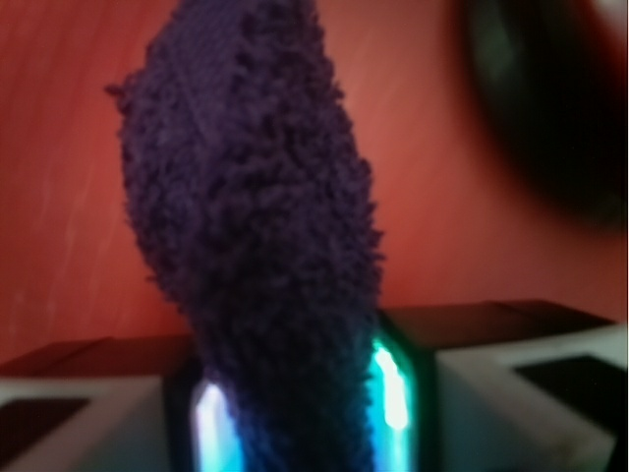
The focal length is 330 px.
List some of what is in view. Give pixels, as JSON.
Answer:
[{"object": "rag", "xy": [251, 225]}]

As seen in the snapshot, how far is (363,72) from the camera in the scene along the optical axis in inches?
3.31
